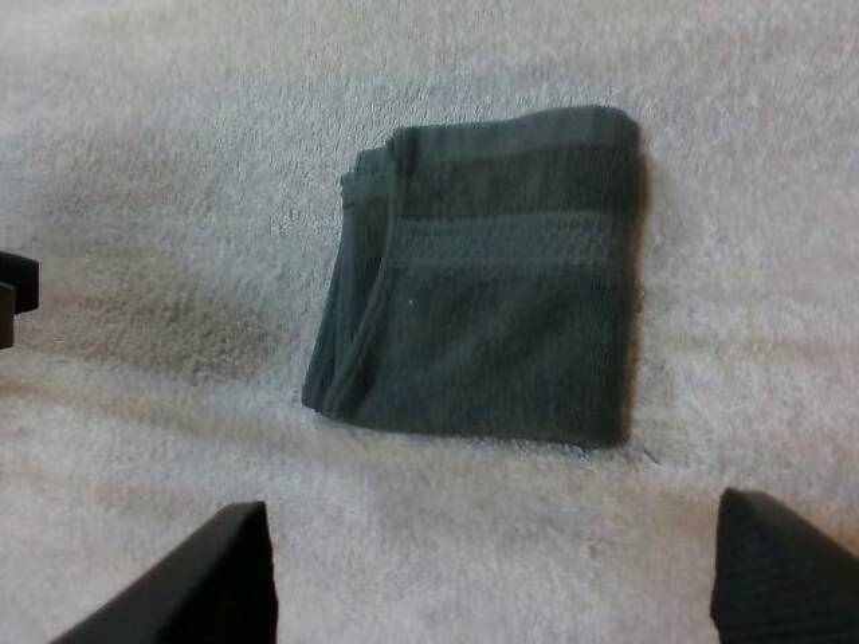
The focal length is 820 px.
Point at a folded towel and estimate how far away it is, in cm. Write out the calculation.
Pixel: (490, 275)
Endpoints: (464, 436), (489, 123)
Apparent size = √((489 - 464)² + (436 - 123)²) = 314 px
True size ≈ 16.9 cm
Depth = focal length · true size / apparent size = 820 · 16.9 / 314 = 44.1 cm
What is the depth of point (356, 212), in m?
0.459
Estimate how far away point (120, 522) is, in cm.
46.4
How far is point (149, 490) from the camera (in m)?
0.462
